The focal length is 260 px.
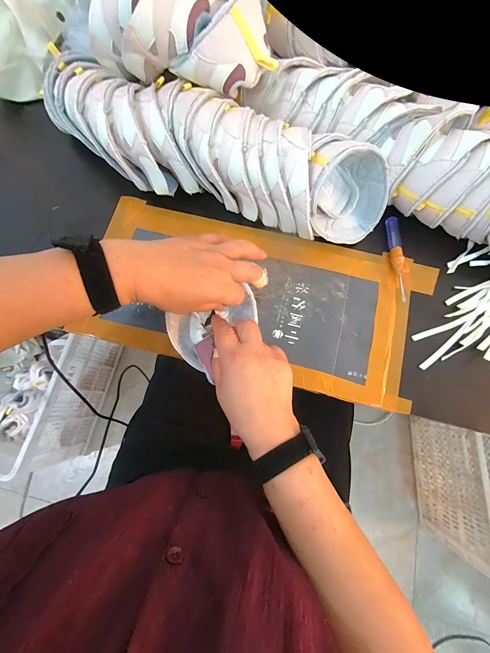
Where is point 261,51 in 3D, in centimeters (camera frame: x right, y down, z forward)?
(1.7, -29.5, 28.1)

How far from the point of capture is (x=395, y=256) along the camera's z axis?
0.355 metres

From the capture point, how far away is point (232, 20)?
0.265 meters

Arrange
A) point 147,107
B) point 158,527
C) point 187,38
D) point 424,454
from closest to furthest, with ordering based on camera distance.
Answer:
point 158,527 → point 187,38 → point 147,107 → point 424,454

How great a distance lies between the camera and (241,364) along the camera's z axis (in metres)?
0.269

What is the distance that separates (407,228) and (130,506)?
0.473m

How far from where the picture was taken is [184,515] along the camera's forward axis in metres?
0.230

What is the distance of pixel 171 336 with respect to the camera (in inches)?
11.75

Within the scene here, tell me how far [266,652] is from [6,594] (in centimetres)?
15.7

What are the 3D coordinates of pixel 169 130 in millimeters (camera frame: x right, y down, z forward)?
(-91, -237, 316)

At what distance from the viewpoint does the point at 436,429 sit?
940mm

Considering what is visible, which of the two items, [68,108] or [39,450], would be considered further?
[39,450]

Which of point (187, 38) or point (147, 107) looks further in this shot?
point (147, 107)

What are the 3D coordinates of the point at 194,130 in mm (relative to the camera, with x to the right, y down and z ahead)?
(-59, -227, 305)

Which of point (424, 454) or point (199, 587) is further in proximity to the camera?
point (424, 454)

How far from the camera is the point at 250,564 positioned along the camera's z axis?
0.190 m

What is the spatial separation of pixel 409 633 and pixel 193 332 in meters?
0.317

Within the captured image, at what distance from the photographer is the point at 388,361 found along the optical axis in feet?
1.073

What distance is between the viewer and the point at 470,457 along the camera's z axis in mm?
734

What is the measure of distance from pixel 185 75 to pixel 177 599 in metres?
0.484

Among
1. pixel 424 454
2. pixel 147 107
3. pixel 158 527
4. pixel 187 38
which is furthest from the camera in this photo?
pixel 424 454

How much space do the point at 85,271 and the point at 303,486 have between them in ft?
0.864

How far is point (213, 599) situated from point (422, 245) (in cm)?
44.8
